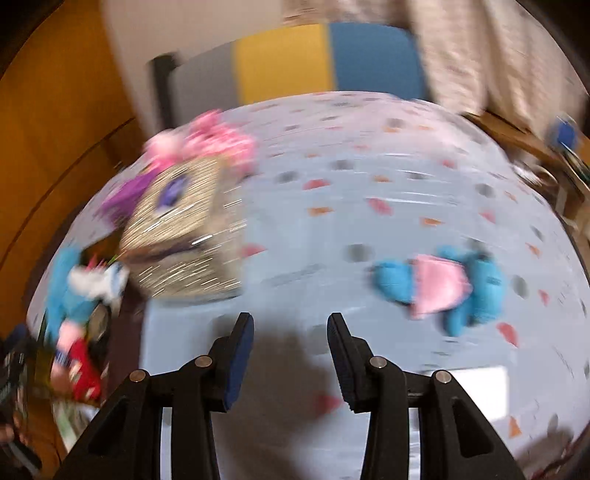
Operator: The surface at (269, 333) from the surface at (436, 206), distance? Roughly is fine. Reply in plain English.
Robot: In the real scene, the surface at (269, 333) and the surface at (436, 206) are separated by 30cm, point to point.
Operator: Can you tell how far the surface at (436, 206) is from the camera? Roughly is fine. Reply in plain English.
Robot: Measured from the camera, the surface at (436, 206) is 29cm away.
Operator: How far is the surface at (350, 301) away from the surface at (302, 372)? Roughly is fine. Reply in plain English.
Robot: The actual distance between the surface at (350, 301) and the surface at (302, 372) is close to 9cm.
Operator: I'm wondering how far the surface at (360, 328) is from the surface at (343, 400). Roughly is fine. Reply in plain English.
Robot: The 3D distance between the surface at (343, 400) and the surface at (360, 328) comes to 7cm.
Operator: If I'm looking through this camera, how far away is the surface at (360, 316)? Roughly is fine. Reply in plain English.
Robot: The distance from the camera to the surface at (360, 316) is 21cm.
